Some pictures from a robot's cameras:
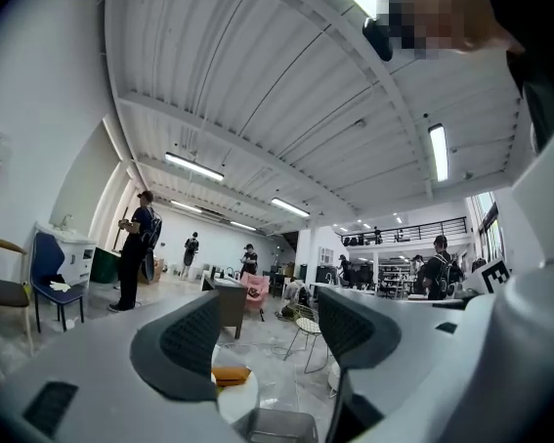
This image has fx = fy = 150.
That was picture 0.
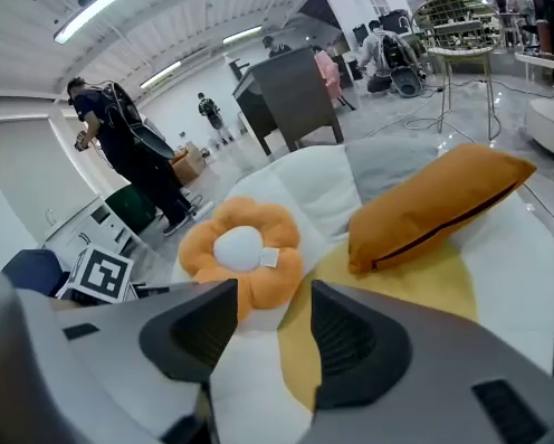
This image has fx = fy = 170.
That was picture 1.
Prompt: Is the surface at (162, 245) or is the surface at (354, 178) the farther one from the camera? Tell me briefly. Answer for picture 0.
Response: Looks like the surface at (162, 245).

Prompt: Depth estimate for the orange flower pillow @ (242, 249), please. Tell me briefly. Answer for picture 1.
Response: Roughly 1.3 ft from the viewpoint.

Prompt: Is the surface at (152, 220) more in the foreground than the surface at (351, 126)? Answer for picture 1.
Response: Nope.

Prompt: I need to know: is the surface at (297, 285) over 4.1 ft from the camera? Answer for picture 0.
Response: Yep.

